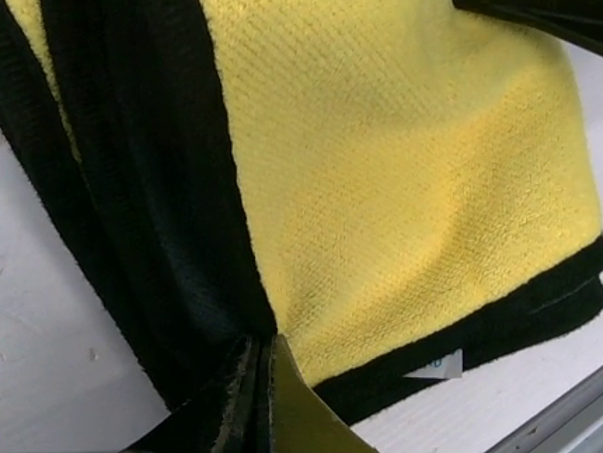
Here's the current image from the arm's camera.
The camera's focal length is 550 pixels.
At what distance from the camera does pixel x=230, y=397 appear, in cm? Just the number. 9.6
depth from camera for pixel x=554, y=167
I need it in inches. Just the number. 6.7
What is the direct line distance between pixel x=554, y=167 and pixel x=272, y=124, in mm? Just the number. 91
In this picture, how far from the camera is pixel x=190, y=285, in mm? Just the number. 134
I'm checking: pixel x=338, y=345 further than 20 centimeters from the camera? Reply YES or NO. NO
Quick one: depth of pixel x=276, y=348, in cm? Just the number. 12.7
